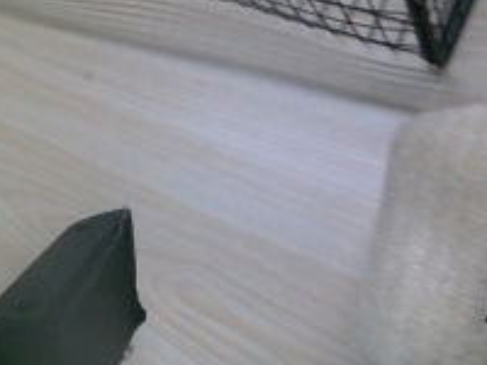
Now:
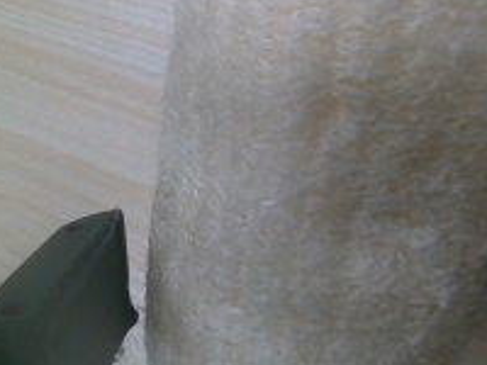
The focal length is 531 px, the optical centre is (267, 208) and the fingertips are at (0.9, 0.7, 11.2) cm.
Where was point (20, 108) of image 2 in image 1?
[211, 196]
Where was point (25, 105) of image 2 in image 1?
[216, 194]
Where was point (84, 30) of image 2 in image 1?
[274, 148]
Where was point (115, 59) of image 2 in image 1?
[297, 169]
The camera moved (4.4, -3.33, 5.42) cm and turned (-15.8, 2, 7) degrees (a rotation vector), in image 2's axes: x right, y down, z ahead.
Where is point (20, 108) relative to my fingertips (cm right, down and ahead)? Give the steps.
In image 1: (211, 196)
Lens distortion: small
Corrected for the turn = (211, 196) rotated by (15.8, -2, -7) degrees = (179, 53)
Disparity in x = 179 − 20 = 159 px
Pixels from centre = 179 − 267 = -88 px
Depth = (focal length × move right − pixels from centre × move ahead) ÷ disparity = (531 × 4.4 − (-88) × 5.42) ÷ 159 = (2336.4 − (-476.96)) ÷ 159 = 2813.36 ÷ 159 = 17.7 cm
Right of the camera = (x − centre x) × depth ÷ focal length = (20 − 267) × 17.7 ÷ 531 = -8.2 cm
Down from the camera = (y − centre y) × depth ÷ focal length = (108 − 208) × 17.7 ÷ 531 = -3.3 cm
From the fingertips = (right, down, depth) − fingertips = (-8.2, -3.3, 17.7) − (0.9, 0.7, 11.2) = (-9.1, -4.0, 6.5) cm
If I closed now, would that point be between the fingertips? no
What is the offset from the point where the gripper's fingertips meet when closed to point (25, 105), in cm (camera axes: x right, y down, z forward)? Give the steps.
In image 1: (216, 194)
Lens distortion: small
Corrected for the turn = (216, 194) rotated by (15.8, -2, -7) degrees = (184, 51)
Disparity in x = 184 − 25 = 159 px
Pixels from centre = 184 − 267 = -83 px
Depth = (focal length × move right − pixels from centre × move ahead) ÷ disparity = (531 × 4.4 − (-83) × 5.42) ÷ 159 = (2336.4 − (-449.86)) ÷ 159 = 2786.26 ÷ 159 = 17.5 cm
Right of the camera = (x − centre x) × depth ÷ focal length = (25 − 267) × 17.5 ÷ 531 = -8.0 cm
Down from the camera = (y − centre y) × depth ÷ focal length = (105 − 208) × 17.5 ÷ 531 = -3.4 cm
From the fingertips = (right, down, depth) − fingertips = (-8.0, -3.4, 17.5) − (0.9, 0.7, 11.2) = (-8.9, -4.1, 6.3) cm
If I closed now, would that point be between the fingertips? no
